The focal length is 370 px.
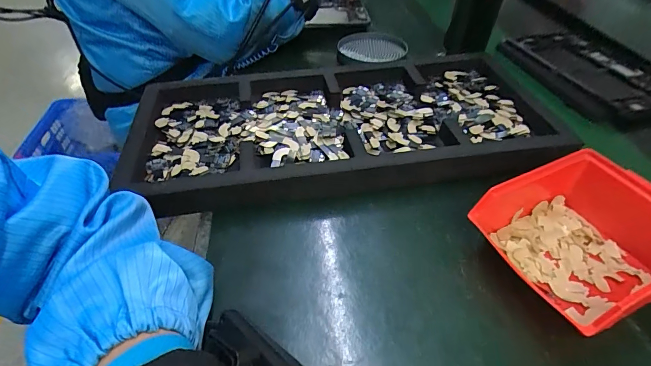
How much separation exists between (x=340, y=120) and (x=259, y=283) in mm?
232

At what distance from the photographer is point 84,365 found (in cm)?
19.2

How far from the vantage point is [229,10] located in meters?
0.551

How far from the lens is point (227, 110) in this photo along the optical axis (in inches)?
19.57

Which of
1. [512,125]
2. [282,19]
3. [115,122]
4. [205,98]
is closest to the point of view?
[512,125]

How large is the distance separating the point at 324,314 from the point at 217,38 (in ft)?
1.407

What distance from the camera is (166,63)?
0.669 metres

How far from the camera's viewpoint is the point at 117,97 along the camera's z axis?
2.331 feet

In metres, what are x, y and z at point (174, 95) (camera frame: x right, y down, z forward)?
(-0.200, -0.116, 0.492)

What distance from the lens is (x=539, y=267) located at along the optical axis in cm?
31.5

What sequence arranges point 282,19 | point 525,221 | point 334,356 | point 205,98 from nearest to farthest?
point 334,356 < point 525,221 < point 205,98 < point 282,19

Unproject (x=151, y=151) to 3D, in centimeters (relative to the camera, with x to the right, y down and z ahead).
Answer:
(-19.5, -3.5, 41.7)

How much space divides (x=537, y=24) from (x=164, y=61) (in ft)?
2.054

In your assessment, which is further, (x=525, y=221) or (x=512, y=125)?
(x=512, y=125)

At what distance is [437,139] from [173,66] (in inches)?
19.50

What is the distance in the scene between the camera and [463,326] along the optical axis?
285mm

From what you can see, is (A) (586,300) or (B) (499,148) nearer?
(A) (586,300)

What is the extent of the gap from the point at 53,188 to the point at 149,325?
0.448 feet

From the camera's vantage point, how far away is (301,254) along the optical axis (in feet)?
1.115

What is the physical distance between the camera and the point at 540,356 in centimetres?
26.8

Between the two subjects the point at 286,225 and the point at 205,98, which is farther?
the point at 205,98

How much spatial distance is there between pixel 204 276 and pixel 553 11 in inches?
24.36

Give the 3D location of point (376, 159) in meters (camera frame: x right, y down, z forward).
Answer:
(0.053, -0.024, 0.385)
